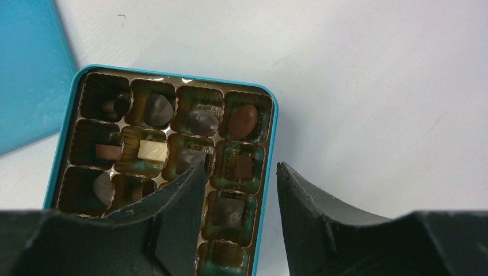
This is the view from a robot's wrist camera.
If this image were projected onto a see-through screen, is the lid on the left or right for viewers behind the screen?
right
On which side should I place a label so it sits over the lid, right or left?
left
